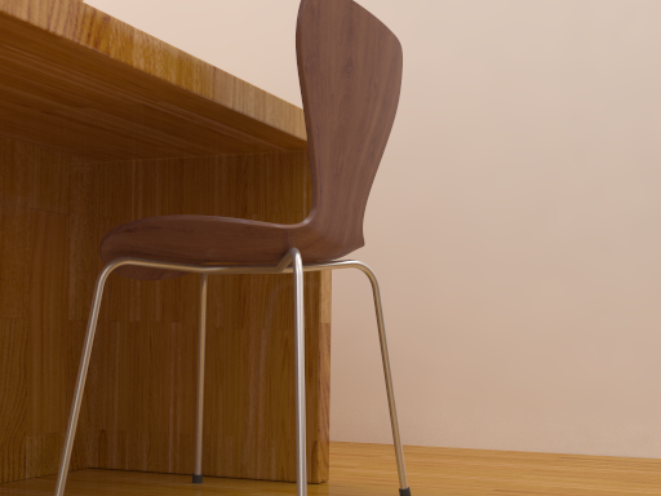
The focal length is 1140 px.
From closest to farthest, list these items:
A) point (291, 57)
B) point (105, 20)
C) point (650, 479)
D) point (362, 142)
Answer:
point (105, 20) < point (362, 142) < point (650, 479) < point (291, 57)

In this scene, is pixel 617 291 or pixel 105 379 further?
pixel 617 291

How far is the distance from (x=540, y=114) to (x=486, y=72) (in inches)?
6.2

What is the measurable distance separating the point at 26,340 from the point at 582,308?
122 cm

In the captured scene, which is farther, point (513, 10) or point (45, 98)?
point (513, 10)

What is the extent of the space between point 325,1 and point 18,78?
393mm

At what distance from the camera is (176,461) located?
1.97 metres

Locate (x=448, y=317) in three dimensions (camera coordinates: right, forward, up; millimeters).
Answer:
(267, 2607, -157)

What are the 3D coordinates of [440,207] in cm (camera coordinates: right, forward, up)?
(25, 263, 9)

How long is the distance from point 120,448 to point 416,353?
0.85m

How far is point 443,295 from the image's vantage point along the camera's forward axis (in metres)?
2.62

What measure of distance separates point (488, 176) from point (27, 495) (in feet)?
4.38

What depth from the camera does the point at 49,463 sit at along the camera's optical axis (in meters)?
1.93

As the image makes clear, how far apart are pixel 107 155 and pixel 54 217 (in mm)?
146

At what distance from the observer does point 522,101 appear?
2587mm

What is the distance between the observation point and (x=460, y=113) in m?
2.64

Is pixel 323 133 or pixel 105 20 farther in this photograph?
pixel 323 133

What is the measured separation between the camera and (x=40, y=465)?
190 cm

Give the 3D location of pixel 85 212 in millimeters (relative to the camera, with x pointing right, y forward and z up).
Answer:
(-442, 2056, 64)

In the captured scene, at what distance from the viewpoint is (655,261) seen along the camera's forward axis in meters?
2.46

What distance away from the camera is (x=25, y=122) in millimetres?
1700

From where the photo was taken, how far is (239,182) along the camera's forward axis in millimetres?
1970

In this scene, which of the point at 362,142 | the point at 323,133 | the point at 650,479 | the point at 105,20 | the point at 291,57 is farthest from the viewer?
the point at 291,57
